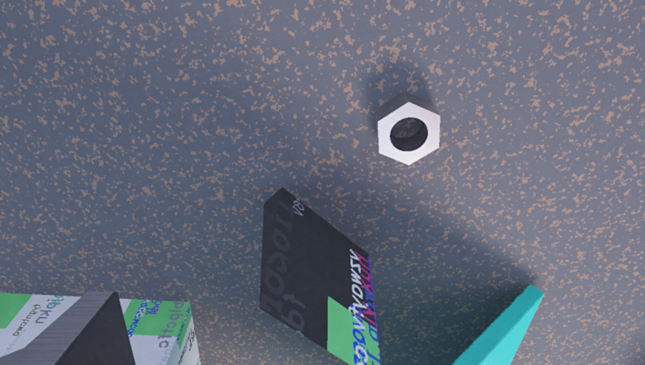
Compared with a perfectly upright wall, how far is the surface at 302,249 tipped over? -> 0 deg
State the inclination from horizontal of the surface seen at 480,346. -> 90 deg
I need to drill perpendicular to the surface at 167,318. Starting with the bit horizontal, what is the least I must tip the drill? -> 0 deg
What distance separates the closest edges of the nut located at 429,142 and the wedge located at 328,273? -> 0.038 metres
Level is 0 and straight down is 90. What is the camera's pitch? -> 58 deg
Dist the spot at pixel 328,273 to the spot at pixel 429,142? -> 0.055 metres
